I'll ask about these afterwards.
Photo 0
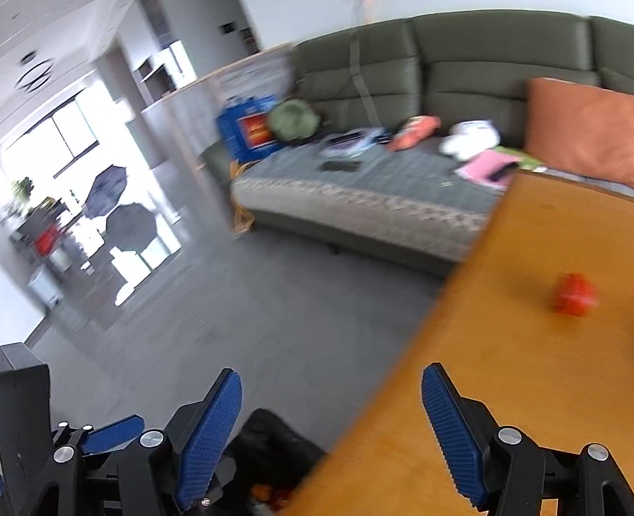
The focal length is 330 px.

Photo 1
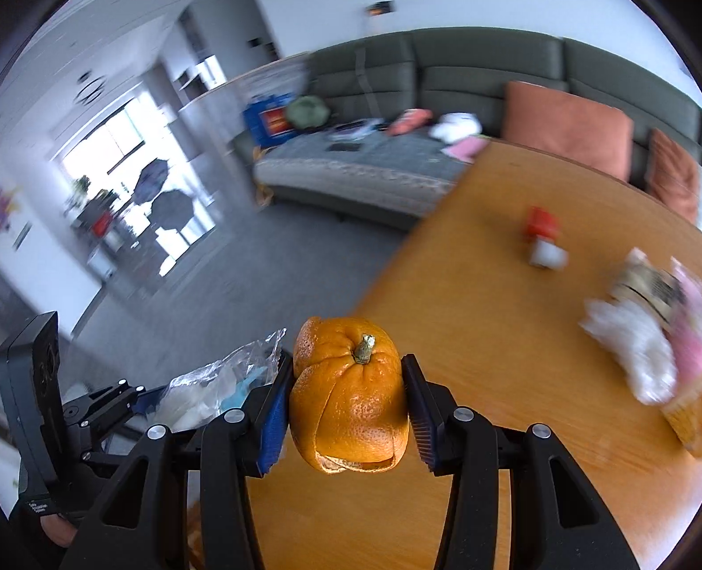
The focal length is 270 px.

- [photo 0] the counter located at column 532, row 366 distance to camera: 232 millimeters
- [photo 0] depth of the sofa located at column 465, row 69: 1094 millimeters
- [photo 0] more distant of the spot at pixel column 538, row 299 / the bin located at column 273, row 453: the bin located at column 273, row 453
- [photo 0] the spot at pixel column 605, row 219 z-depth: 318 millimeters
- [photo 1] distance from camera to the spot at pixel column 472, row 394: 182 millimeters
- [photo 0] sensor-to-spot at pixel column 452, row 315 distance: 304 millimeters
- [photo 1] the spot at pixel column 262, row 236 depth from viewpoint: 1679 millimeters
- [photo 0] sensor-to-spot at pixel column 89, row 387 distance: 1453 millimeters
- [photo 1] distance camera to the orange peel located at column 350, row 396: 89 millimeters
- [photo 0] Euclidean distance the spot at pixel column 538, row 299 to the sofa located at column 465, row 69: 1223 millimeters
